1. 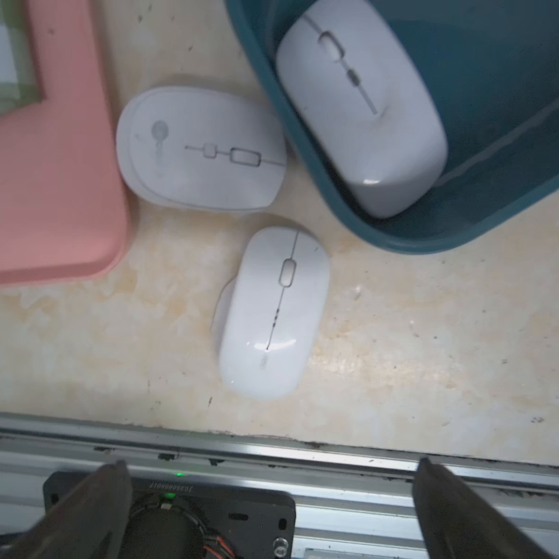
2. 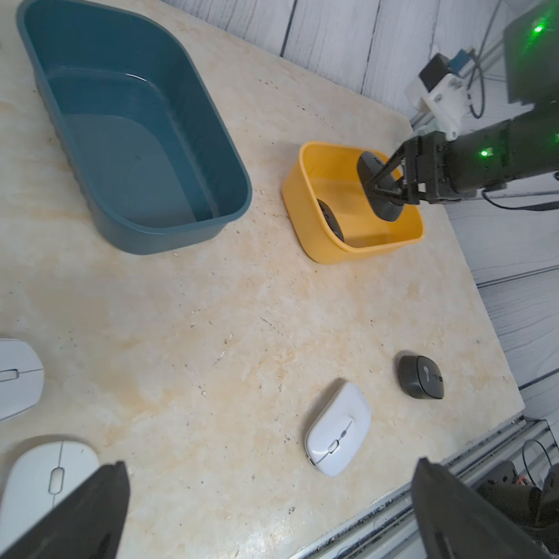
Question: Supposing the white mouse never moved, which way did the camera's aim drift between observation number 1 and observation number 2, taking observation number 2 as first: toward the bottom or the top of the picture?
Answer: the bottom

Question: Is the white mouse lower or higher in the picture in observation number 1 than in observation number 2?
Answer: higher

